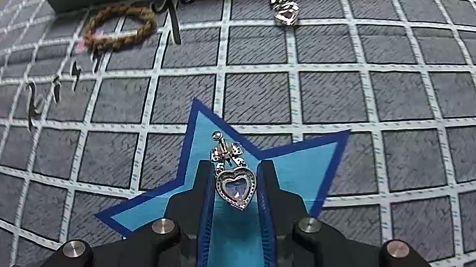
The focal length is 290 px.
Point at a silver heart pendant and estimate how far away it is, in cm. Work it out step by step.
Location: (234, 185)
Opposite edges: (236, 168), (236, 207)
Span in the image = 207 - 168 = 39 px
Real span ≈ 1.7 cm
Depth = focal length · real span / span in the image = 290 · 1.7 / 39 = 12.6 cm
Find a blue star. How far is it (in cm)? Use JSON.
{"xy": [306, 166], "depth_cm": 14.0}
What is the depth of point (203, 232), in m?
0.080
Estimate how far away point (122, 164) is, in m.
0.155
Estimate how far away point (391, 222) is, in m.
0.118
